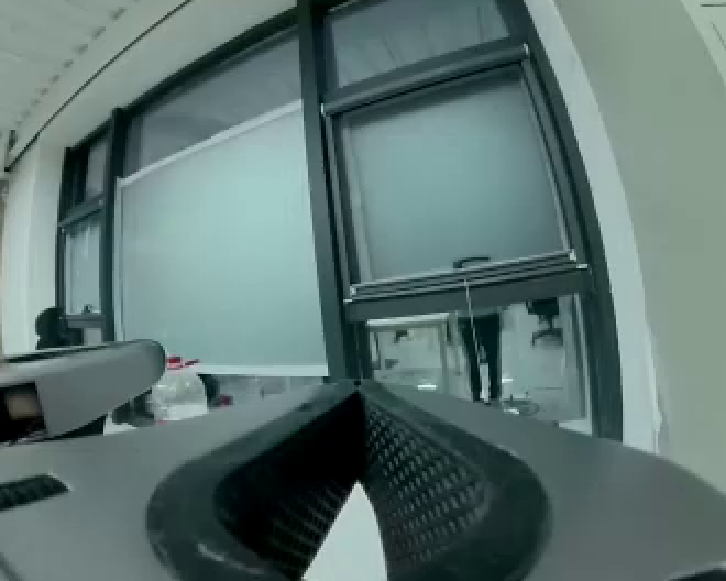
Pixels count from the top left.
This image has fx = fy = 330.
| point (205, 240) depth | 1.57 meters |
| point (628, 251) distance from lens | 0.69 meters |
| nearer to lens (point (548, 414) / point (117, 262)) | point (548, 414) |
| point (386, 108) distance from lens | 1.22 meters |
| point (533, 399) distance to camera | 1.19 meters |
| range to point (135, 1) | 1.23 meters |
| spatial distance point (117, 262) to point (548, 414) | 2.45 meters |
